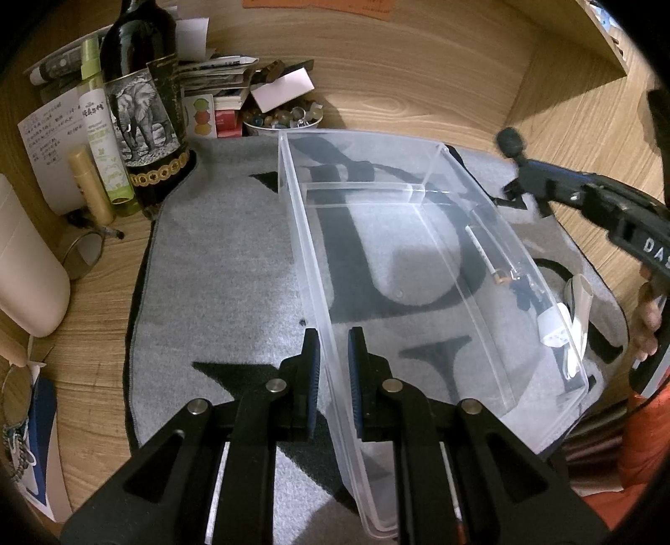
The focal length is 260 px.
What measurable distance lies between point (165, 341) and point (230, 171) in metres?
0.192

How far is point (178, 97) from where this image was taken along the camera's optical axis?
0.154 meters

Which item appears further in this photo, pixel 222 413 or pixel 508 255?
pixel 508 255

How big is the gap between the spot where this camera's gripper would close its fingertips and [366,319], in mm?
60

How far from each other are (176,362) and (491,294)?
275 mm

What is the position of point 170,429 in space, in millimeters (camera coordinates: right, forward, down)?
(-46, 51, 44)

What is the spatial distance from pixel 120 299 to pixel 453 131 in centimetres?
58.5

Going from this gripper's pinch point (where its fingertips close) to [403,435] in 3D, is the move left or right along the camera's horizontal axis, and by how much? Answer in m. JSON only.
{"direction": "right", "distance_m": 0.018}

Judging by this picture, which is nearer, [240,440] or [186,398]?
[240,440]

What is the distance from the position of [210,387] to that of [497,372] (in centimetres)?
21.9

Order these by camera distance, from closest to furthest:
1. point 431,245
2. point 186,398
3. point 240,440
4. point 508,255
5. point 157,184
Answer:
point 240,440 < point 186,398 < point 508,255 < point 157,184 < point 431,245

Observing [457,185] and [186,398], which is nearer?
[186,398]

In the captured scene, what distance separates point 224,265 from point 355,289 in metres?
0.107

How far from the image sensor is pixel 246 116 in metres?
0.264

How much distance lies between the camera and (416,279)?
214 mm

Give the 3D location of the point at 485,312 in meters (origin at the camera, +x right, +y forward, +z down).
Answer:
(0.138, 0.205, 0.037)

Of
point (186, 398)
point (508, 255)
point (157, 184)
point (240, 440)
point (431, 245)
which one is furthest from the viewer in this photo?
point (431, 245)

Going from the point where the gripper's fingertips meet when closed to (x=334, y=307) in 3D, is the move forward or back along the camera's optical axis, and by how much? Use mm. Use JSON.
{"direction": "forward", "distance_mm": 58}

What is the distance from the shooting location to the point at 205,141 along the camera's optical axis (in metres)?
0.238

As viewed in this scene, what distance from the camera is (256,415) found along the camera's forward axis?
0.062 meters

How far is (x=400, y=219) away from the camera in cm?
25.7

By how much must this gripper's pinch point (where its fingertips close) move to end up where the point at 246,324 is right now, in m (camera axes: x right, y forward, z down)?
(-0.062, 0.039, 0.002)

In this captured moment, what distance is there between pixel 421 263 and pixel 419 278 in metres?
0.019

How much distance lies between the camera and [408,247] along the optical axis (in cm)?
23.5

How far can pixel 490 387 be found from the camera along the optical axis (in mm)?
164

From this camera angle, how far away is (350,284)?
0.202 meters

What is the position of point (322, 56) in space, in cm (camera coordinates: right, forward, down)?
(-1.9, 27.5, -31.2)
